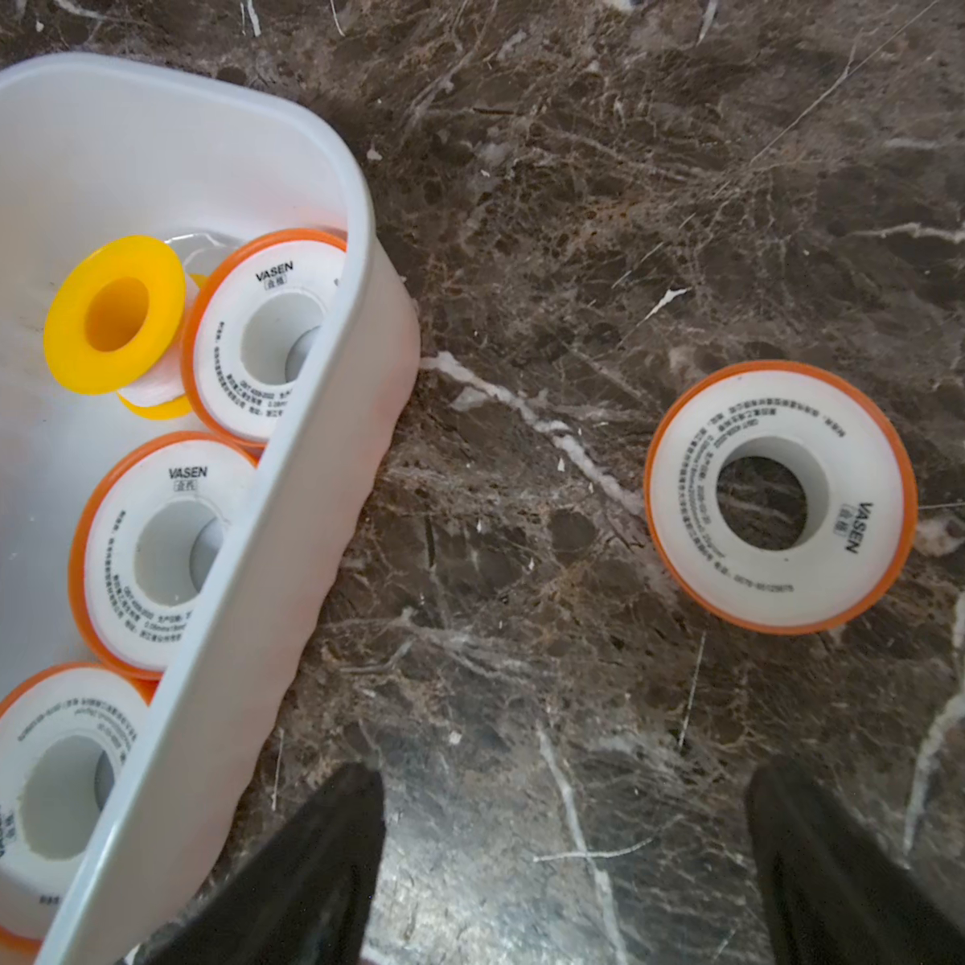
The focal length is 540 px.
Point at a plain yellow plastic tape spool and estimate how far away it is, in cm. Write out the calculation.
Location: (114, 313)
Edge pixels: (58, 381), (172, 251)
Apparent size = √((172 - 58)² + (381 - 251)²) = 173 px
Physical size ≈ 5.8 cm
Depth = focal length × physical size / apparent size = 540 × 5.8 / 173 = 18.1 cm
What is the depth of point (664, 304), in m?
0.192
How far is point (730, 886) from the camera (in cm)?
15.3
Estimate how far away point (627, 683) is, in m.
0.168
